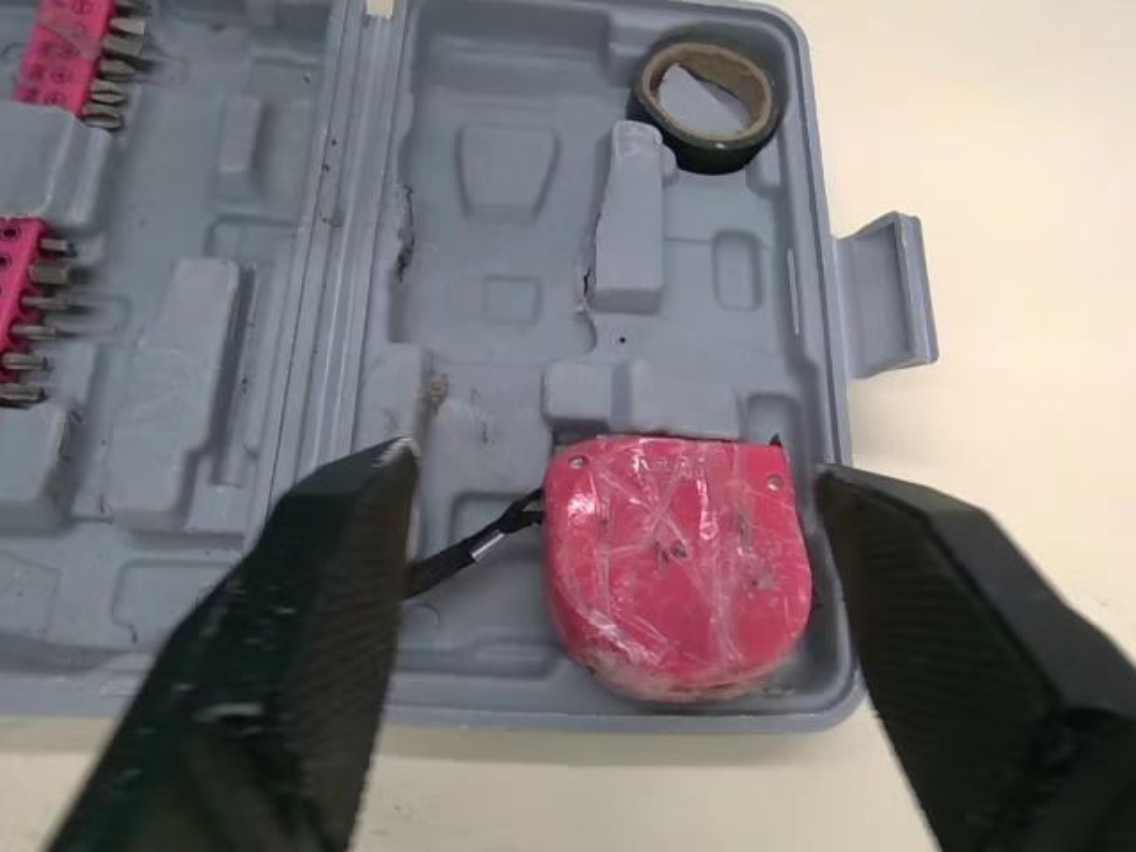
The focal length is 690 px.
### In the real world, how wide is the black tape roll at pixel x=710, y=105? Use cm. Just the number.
4.4

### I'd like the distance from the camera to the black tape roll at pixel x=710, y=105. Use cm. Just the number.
20.4

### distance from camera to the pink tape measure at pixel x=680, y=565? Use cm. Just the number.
14.4

